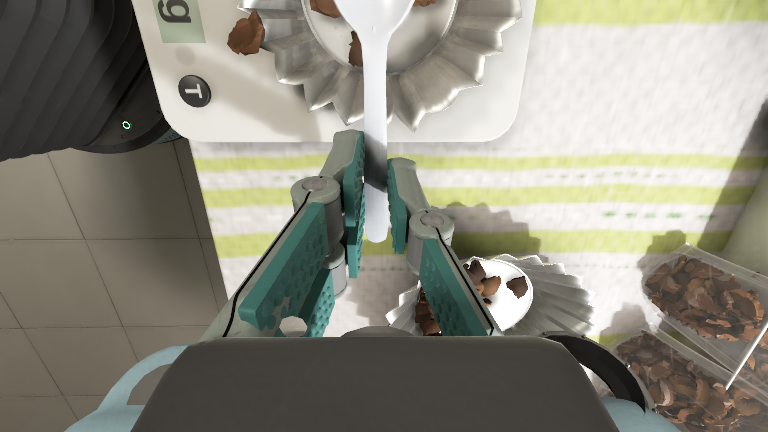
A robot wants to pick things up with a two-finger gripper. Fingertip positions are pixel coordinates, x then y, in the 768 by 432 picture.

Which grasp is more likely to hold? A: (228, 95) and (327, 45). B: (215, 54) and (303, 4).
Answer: B

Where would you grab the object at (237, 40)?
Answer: [[212, 62], [319, 20]]

